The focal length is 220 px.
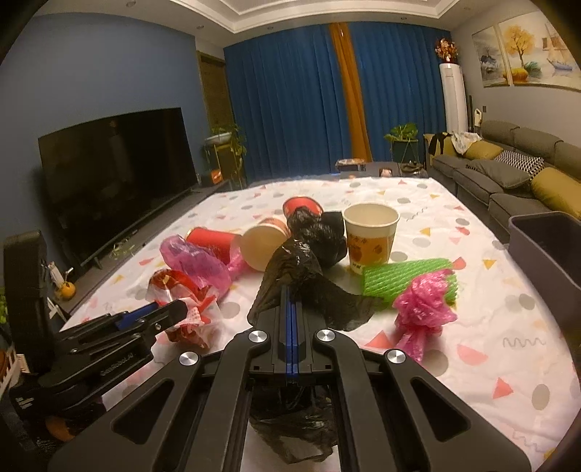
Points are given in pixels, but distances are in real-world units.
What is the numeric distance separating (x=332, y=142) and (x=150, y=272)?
322.6 centimetres

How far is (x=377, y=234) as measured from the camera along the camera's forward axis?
0.795 ft

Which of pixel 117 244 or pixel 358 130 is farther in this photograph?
pixel 358 130

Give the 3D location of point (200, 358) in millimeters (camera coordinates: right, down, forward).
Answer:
(-32, 43, 68)

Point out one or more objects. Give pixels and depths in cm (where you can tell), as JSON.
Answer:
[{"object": "yellow cup", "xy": [370, 236], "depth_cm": 24.5}, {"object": "black TV", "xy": [116, 163], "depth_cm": 118.1}, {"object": "gray sofa", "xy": [477, 183], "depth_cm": 126.3}, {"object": "small pink bag", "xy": [423, 309], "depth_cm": 16.2}, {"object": "black plastic bag", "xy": [294, 276], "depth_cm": 12.0}, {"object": "dark bin", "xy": [548, 247]}]

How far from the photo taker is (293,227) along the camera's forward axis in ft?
0.980

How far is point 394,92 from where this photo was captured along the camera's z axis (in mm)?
2500

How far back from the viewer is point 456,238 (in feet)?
1.031

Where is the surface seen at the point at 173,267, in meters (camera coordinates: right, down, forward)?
(-0.142, 0.037, 0.250)

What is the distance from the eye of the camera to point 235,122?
322.1cm

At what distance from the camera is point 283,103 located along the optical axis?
9.676 feet

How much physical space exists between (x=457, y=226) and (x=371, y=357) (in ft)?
1.325

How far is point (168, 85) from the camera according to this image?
1.689 meters

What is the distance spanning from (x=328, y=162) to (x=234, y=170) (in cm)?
150.9

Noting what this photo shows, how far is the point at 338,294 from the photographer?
0.121 metres

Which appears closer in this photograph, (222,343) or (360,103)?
(222,343)

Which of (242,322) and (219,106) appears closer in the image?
(242,322)

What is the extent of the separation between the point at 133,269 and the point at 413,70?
3.802m
